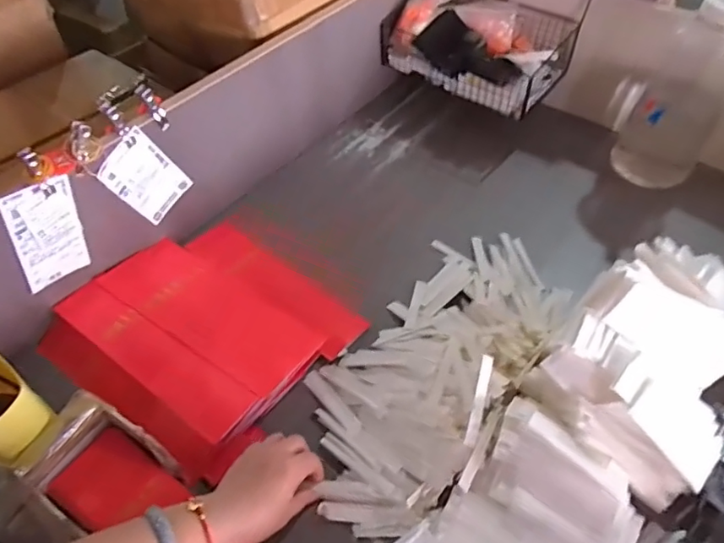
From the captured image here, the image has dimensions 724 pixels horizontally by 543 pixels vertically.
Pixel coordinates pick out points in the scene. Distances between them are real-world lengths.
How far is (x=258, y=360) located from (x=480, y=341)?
0.248 m

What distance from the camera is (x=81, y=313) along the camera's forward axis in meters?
0.663

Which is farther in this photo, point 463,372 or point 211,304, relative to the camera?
point 211,304

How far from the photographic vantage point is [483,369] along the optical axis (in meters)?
0.578

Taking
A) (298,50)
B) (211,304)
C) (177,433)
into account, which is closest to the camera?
(177,433)

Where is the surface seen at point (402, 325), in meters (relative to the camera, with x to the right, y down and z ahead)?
(0.049, 0.066, 0.686)

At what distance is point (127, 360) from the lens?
612 mm

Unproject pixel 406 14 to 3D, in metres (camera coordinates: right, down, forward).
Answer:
(0.071, -0.415, 0.899)

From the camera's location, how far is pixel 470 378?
58.1 cm

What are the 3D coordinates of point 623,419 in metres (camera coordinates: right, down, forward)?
(0.245, 0.140, 0.546)

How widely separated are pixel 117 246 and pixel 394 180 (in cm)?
41.7

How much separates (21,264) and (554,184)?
2.439 ft

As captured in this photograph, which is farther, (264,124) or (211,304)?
(264,124)

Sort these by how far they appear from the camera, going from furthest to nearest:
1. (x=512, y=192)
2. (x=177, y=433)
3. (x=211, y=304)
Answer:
(x=512, y=192) → (x=211, y=304) → (x=177, y=433)

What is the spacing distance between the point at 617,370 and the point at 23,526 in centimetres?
69.7

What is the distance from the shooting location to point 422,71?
2.975ft

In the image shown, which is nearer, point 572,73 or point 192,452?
point 192,452

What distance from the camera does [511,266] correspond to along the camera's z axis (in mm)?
747

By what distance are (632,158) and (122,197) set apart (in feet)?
2.436

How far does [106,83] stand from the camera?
902 millimetres

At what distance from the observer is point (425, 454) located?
565 millimetres

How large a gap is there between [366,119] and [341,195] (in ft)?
0.648

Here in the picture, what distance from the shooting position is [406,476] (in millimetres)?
562
